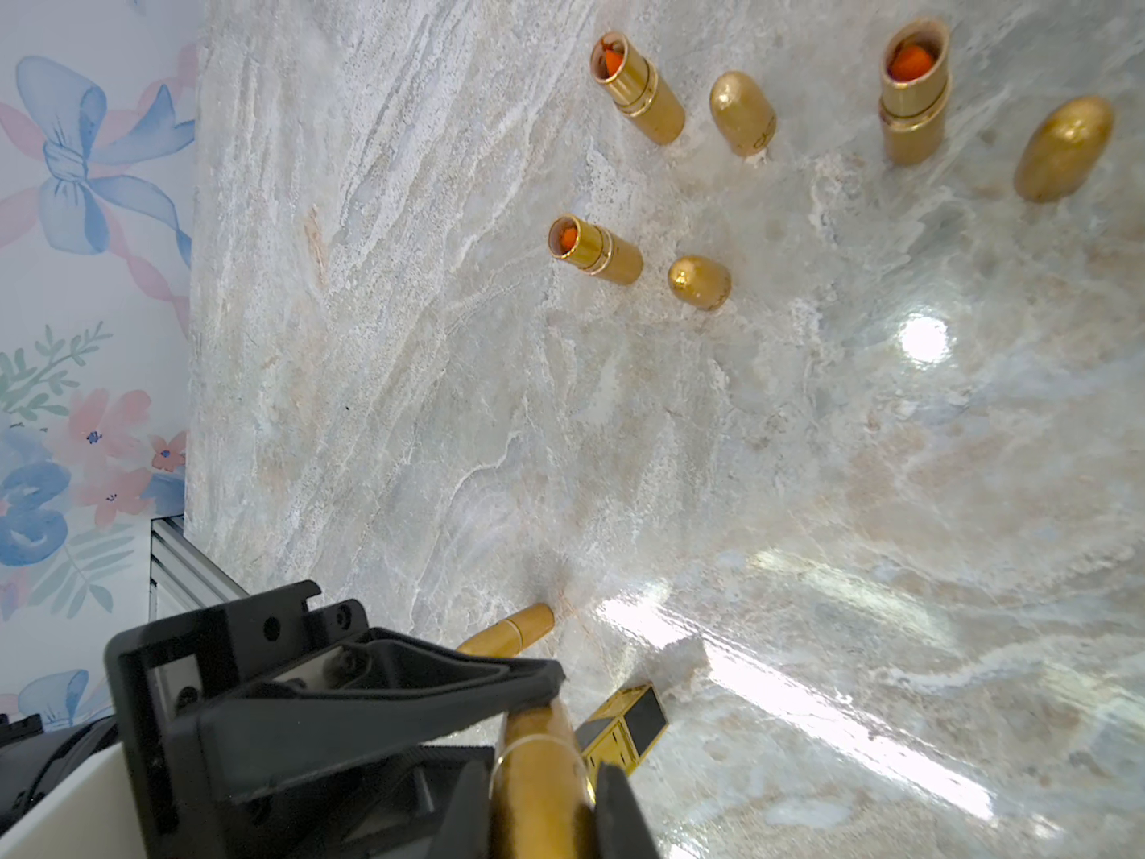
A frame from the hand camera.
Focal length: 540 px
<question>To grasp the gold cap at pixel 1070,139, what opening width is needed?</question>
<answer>2.1 cm</answer>
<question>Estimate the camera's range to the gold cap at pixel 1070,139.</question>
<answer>15.4 cm</answer>
